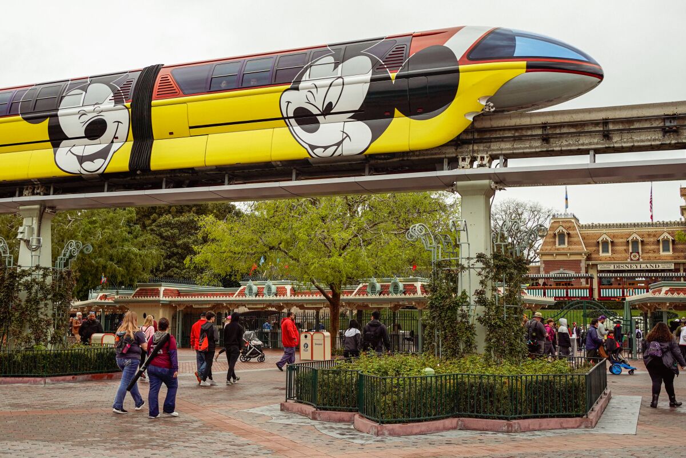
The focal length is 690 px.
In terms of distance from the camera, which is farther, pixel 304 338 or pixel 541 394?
pixel 304 338

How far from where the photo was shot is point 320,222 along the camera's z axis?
2645 centimetres

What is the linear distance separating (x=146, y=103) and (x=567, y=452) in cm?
1264

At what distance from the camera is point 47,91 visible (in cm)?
1830

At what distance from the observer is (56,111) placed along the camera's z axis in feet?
58.9

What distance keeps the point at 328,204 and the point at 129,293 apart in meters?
16.7

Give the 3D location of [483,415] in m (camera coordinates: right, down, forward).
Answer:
(2.13, 2.81, 10.45)

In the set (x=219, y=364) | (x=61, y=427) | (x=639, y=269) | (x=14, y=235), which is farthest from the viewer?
(x=639, y=269)

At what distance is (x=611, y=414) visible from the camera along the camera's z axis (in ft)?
39.3

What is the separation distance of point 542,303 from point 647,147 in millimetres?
22516

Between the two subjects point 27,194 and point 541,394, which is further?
point 27,194

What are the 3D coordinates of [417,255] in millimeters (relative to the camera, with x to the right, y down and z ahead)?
(3056, 1097, 28594)

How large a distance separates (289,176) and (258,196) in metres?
0.90

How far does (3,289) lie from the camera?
58.6ft

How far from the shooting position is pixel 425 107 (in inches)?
572

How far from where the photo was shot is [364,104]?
14906 mm

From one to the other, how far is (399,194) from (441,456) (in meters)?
20.7

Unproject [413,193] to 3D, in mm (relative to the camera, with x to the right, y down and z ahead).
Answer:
(2995, -1516, 29391)

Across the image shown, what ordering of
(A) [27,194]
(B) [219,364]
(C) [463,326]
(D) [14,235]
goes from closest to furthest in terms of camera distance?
1. (C) [463,326]
2. (A) [27,194]
3. (B) [219,364]
4. (D) [14,235]

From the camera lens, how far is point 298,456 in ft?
28.3

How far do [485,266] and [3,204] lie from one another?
13548mm

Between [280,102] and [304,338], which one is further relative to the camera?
[304,338]

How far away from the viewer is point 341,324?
36.9 meters
